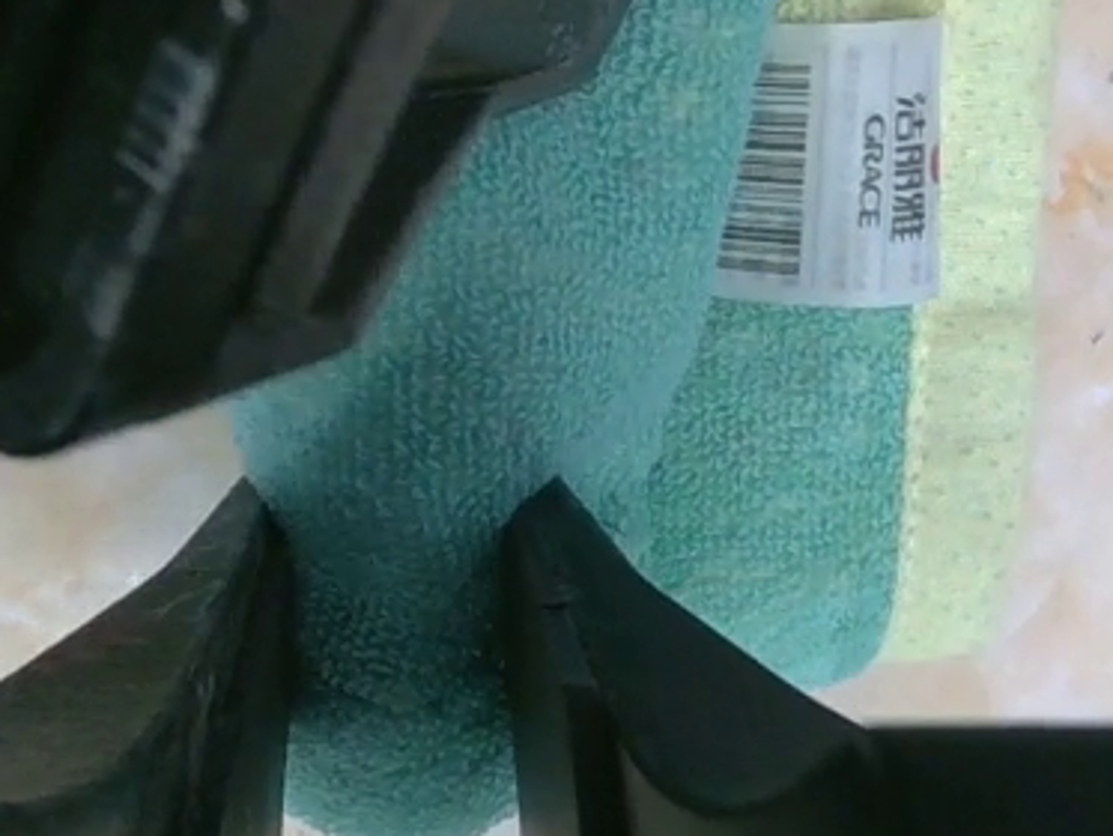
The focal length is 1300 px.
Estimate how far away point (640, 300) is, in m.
0.123
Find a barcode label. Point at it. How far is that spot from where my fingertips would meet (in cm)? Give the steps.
Where the fingertips would meet: at (414, 488), depth ≈ 14.9 cm
Barcode label: at (831, 240), depth ≈ 13.5 cm
Forward = object depth − fingertip depth = 13.5 − 14.9 = -1.4 cm
Right of the fingertips ≈ 4.4 cm
Down from the fingertips ≈ -2.8 cm
Distance = √(forward² + right² + down²) = √((-1.4)² + 4.4² + (-2.8)²) = 5.4 cm
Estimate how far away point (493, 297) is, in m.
0.117
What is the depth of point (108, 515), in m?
0.157
